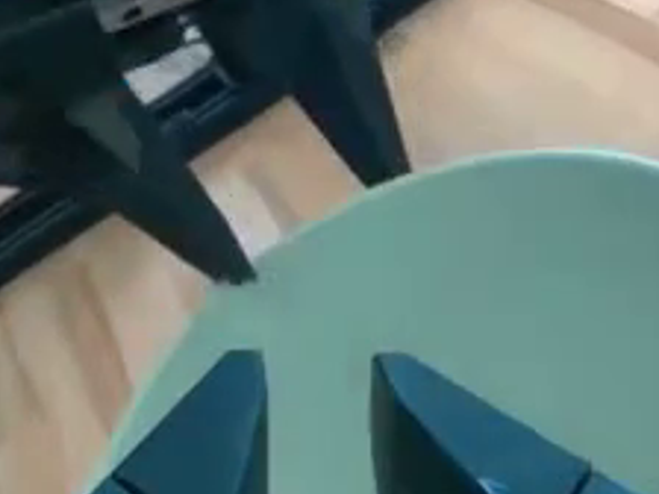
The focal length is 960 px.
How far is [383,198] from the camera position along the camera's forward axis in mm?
223

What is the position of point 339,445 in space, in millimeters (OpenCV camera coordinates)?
(2, 47, 230)

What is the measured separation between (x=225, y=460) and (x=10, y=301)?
59.8 cm

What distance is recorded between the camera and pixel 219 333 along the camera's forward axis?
22.0 centimetres

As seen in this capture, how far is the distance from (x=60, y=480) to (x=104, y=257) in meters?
0.175

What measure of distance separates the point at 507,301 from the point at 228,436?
5.83 inches

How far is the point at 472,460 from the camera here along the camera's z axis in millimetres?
81

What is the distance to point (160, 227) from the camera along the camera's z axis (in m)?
0.220

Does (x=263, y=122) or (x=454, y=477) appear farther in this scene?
(x=263, y=122)

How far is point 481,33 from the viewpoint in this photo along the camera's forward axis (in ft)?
2.004

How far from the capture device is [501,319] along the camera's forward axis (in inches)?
8.75

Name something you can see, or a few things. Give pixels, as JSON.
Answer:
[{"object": "pale green bowl", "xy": [604, 380]}]

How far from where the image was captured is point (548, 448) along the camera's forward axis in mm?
83

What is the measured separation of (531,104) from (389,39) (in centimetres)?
14.8

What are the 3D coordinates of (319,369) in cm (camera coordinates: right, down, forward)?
(-0.3, 2.9, 23.1)

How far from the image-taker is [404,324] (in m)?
0.229
